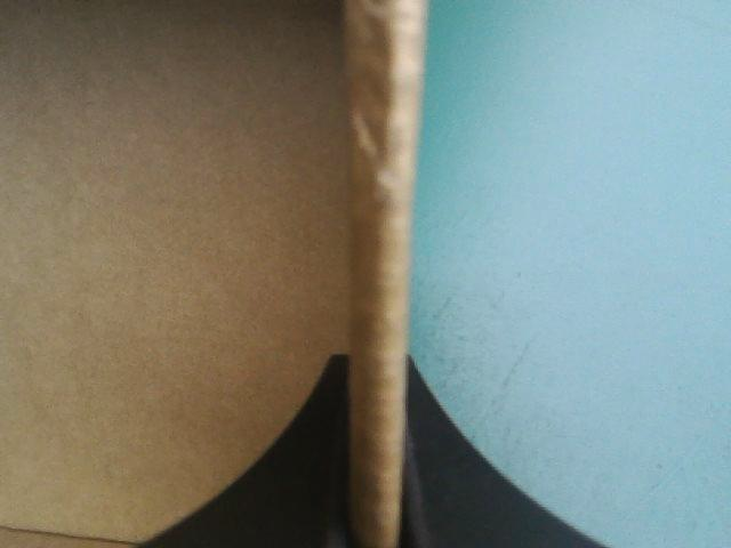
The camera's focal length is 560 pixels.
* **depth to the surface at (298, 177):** 17 centimetres
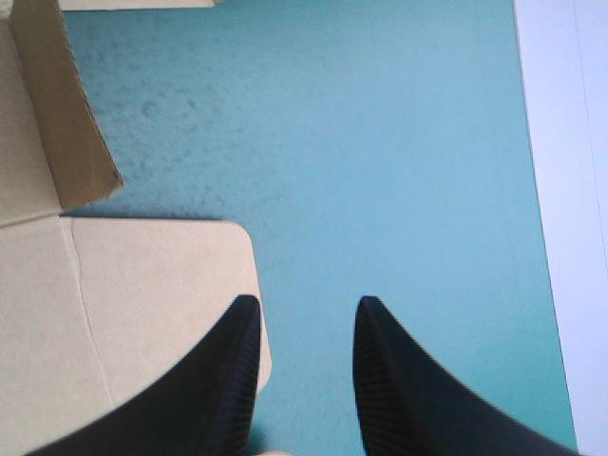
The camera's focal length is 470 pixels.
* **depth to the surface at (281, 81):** 31 centimetres
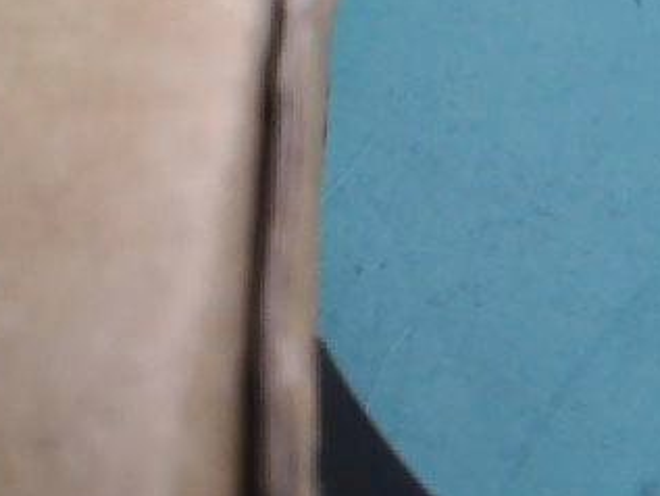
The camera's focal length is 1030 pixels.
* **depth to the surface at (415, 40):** 31 centimetres
